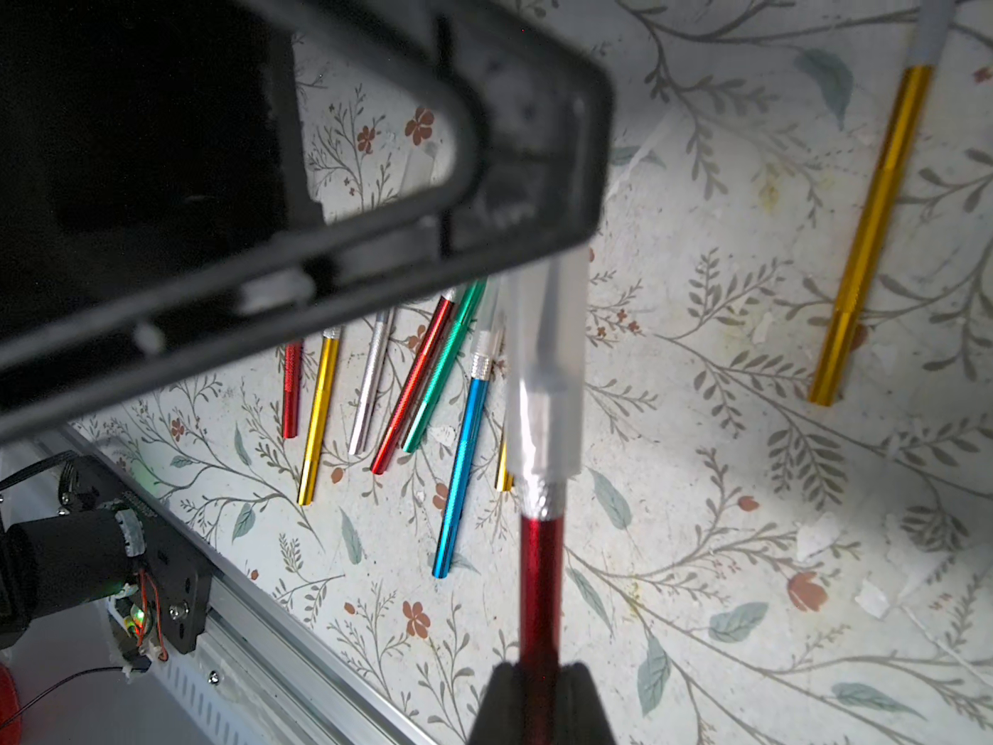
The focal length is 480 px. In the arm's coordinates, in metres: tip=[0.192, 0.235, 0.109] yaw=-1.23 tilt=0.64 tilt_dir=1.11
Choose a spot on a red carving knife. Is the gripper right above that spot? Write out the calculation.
Red carving knife: at (541, 584)
Going straight down, the gripper lands at: (669, 557)
Offset right in the image: about 0.006 m, ignoring height (the point only appears left of the landing spot because of the viewpoint)
Offset up in the image: about 0.026 m, ignoring height (the point only appears below the landing spot because of the viewpoint)
Image right, in the arm's axes = (cos(yaw), sin(yaw)) = (cos(-1.23), sin(-1.23)) = (0.334, -0.942)
Image up, in the arm's axes = (-sin(yaw), cos(yaw)) = (0.942, 0.334)
Move = offset right * image right + offset up * image up = 0.006 * (0.334, -0.942) + 0.026 * (0.942, 0.334) = (0.026, 0.003) m
New position = tip + move = (0.192, 0.235) + (0.026, 0.003) = (0.218, 0.238) m
Distance to move = sqrt(0.026^2 + 0.003^2) = 0.026 m
Lined up (within 0.02 m)? 0.026 >= 0.02, so no
